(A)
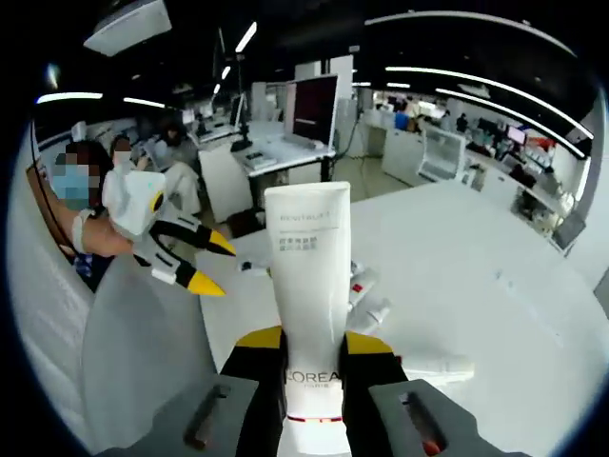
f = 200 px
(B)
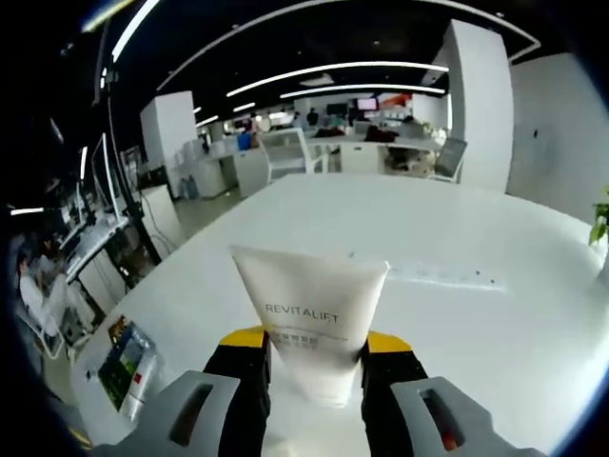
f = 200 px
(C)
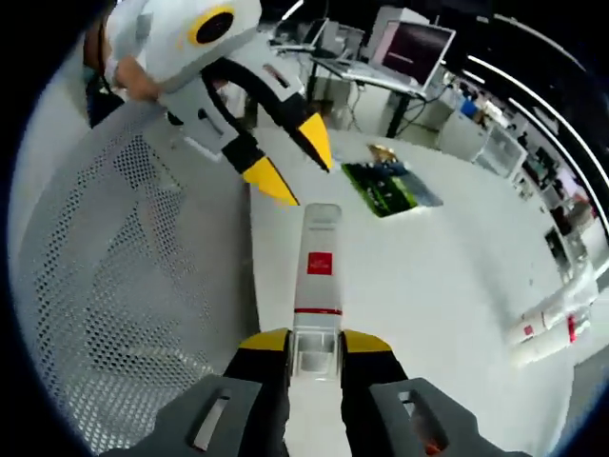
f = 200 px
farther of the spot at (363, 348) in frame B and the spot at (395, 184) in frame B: the spot at (395, 184) in frame B
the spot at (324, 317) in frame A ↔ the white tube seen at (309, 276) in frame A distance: 0.9 in
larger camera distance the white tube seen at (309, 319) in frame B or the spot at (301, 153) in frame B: the spot at (301, 153) in frame B
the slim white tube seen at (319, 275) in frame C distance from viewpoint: 4.7 in
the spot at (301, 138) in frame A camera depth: 24.8 in
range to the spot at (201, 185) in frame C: 9.3 in
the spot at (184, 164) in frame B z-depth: 117.6 in
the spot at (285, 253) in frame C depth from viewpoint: 7.8 in
